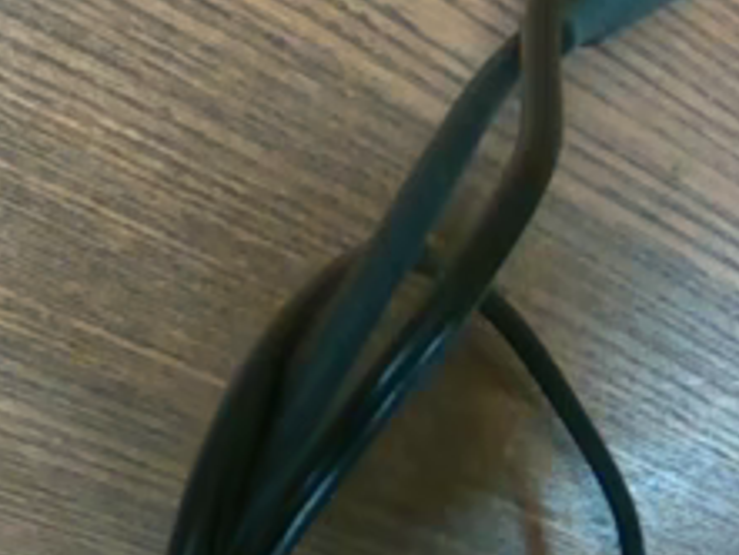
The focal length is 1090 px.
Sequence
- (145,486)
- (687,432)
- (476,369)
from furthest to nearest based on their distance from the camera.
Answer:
(687,432) > (476,369) > (145,486)

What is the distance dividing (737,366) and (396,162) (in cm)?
7.2

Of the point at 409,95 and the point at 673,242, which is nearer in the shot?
the point at 409,95

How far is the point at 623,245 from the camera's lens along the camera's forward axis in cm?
17.6

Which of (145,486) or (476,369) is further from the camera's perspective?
(476,369)

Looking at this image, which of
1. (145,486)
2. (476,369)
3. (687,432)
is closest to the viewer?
(145,486)

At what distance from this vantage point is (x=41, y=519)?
0.460 feet

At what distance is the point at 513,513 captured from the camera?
0.573 feet

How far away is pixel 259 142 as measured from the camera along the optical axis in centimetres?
14.7

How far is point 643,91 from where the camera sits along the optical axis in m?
0.17

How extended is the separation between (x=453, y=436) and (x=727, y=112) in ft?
0.22

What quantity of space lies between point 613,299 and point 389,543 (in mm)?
51

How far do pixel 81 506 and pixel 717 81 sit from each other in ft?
0.38

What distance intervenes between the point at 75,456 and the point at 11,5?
59 mm

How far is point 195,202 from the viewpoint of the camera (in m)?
0.14

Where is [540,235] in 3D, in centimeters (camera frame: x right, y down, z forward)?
(2.5, -0.6, 16.9)

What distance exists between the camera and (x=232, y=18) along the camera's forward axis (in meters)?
0.14

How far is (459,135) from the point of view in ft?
0.49

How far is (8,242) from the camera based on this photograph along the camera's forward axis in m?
0.13

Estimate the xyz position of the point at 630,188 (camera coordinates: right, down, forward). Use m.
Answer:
(0.039, -0.013, 0.175)

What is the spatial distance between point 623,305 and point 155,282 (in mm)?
76

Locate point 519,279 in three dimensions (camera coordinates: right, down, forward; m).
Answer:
(0.022, 0.000, 0.168)

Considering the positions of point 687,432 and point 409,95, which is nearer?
point 409,95
